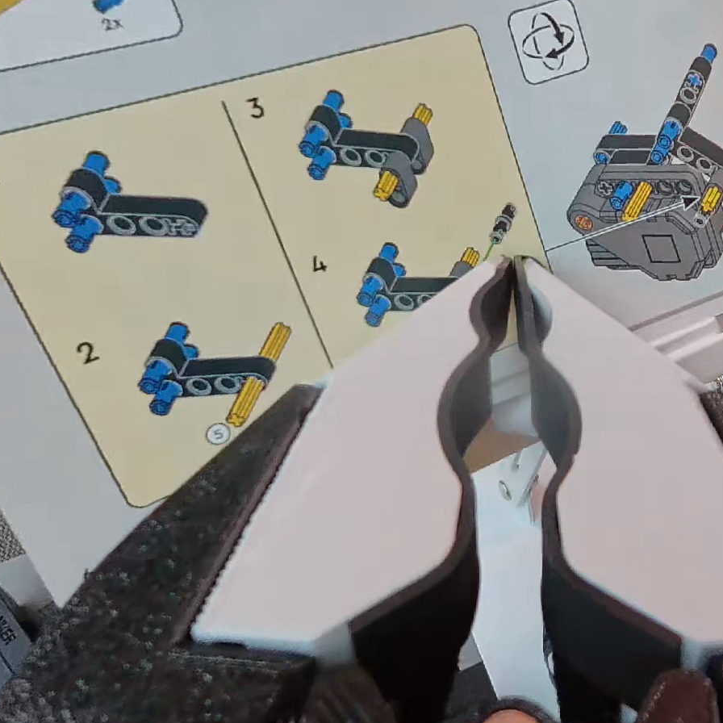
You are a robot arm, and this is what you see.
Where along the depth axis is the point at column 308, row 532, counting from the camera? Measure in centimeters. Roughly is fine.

8 cm.

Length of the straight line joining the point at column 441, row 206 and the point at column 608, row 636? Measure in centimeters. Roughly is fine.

9 cm.

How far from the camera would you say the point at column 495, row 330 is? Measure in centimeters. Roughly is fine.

12 cm.

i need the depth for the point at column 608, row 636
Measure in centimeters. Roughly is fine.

7 cm.

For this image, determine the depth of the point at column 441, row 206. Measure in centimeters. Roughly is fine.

14 cm.

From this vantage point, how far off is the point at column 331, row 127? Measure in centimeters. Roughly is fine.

13 cm.

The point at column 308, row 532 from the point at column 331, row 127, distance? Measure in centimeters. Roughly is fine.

8 cm.

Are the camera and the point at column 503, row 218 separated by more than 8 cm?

Yep.

